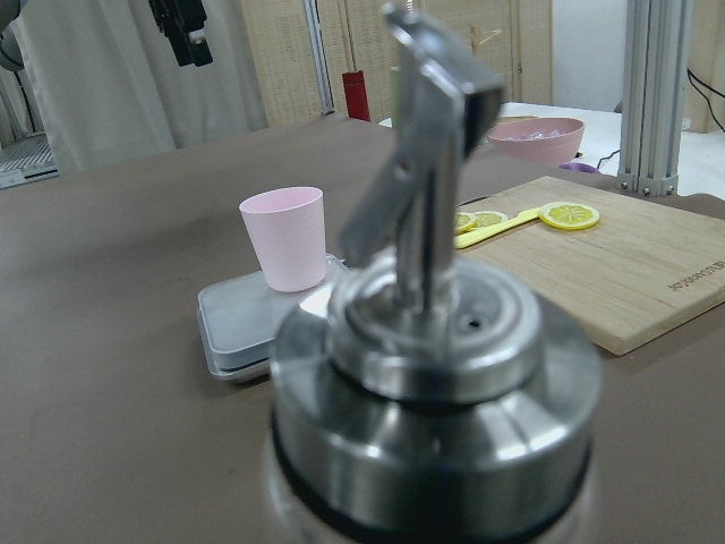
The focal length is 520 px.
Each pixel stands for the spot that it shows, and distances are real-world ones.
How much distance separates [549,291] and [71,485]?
0.40 meters

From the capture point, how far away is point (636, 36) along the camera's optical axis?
0.58 m

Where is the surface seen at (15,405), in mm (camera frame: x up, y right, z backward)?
(-120, -311, -466)

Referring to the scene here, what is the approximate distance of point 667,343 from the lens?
397mm

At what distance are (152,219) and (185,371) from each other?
53.2cm

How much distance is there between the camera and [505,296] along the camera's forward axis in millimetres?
188

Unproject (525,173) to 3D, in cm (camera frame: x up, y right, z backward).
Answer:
(15.0, 25.1, -81.6)

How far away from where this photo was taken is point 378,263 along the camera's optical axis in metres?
0.19

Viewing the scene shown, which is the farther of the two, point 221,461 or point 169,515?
point 221,461

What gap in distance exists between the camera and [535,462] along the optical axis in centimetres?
16.4

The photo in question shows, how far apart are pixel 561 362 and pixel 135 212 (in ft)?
3.09

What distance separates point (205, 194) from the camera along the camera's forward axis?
40.04 inches

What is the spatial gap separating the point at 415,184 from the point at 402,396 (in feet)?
0.22

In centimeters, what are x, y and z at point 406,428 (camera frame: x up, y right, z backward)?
(-5.0, 1.3, -16.4)

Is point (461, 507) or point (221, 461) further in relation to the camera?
point (221, 461)

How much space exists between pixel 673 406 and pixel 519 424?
0.767 ft

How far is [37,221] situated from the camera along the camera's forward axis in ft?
3.40

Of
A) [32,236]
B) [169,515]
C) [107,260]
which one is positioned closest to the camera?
[169,515]

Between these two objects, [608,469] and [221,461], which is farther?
[221,461]

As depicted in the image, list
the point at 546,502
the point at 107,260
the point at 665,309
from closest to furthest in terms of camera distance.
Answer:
the point at 546,502 → the point at 665,309 → the point at 107,260

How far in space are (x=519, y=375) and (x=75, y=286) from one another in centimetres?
68.0

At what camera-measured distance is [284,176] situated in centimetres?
104.5

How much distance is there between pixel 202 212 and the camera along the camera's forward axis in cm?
91.0
